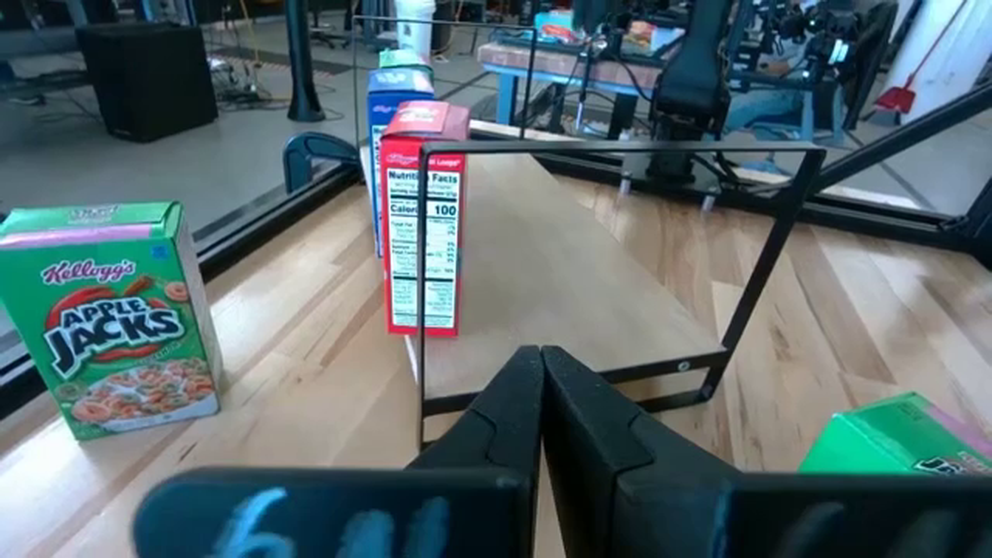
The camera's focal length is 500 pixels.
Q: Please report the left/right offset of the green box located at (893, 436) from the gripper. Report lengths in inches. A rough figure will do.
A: right by 5 inches
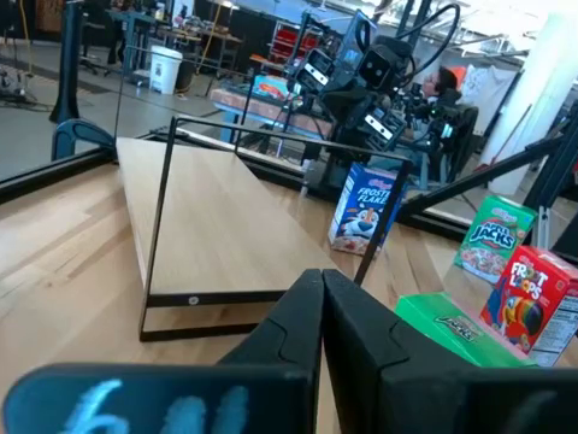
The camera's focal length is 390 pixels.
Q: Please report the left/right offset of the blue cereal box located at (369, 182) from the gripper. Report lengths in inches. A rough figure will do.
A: right by 4 inches
